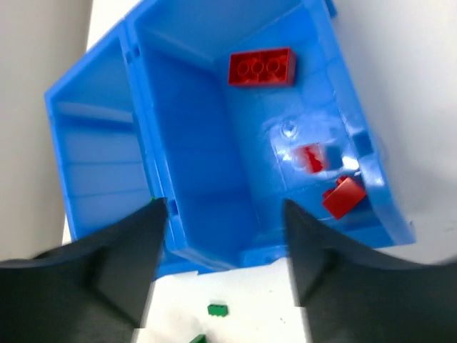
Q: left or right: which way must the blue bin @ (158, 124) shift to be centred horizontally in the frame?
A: right
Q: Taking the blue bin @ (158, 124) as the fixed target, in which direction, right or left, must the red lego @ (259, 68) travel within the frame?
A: left
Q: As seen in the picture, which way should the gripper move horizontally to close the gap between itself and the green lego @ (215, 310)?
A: left
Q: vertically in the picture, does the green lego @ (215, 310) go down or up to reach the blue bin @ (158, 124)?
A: up
